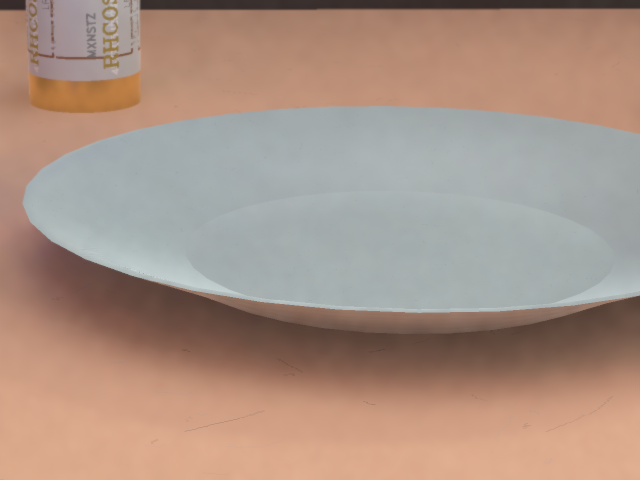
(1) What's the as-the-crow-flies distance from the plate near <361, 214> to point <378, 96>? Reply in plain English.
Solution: I'd say 21.7 cm.
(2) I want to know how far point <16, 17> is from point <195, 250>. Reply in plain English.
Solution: roughly 48.0 cm
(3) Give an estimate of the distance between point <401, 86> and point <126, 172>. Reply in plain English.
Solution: I'd say 26.0 cm.
